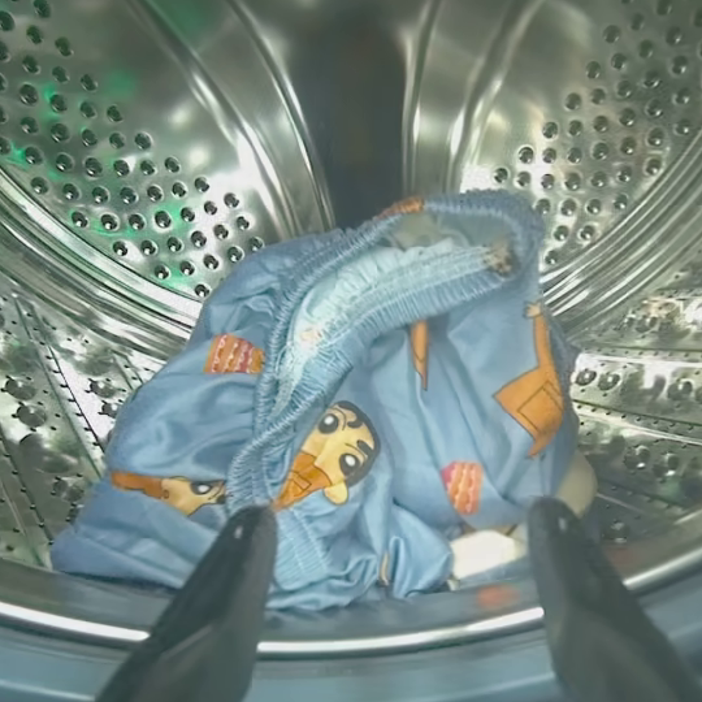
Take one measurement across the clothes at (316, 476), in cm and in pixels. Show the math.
Physical span ≈ 11.3 cm
Edges: (279, 243), (338, 606)
Apparent span = sqrt((338 - 279)^2 + (606 - 243)^2) = 368 px
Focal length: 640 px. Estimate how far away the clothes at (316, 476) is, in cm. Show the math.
Distance from the camera = focal length * physical span / apparent span = 640 * 11.3 / 368 = 19.7 cm
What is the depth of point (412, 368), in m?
0.204
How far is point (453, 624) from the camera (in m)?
0.176
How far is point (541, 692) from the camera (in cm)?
15.3
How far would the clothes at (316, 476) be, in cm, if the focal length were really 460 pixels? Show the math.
Distance from the camera = focal length * physical span / apparent span = 460 * 11.3 / 368 = 14.1 cm
